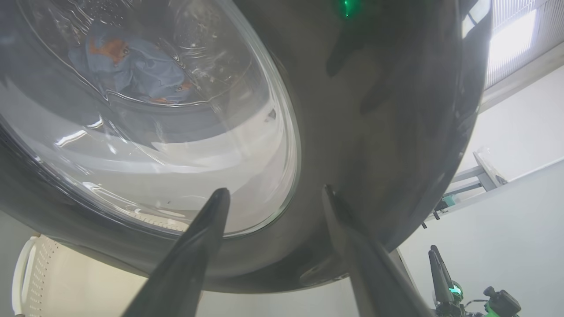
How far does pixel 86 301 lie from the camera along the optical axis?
17.00 inches

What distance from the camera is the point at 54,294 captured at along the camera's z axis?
1.327 ft

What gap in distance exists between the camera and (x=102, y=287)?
46.3cm
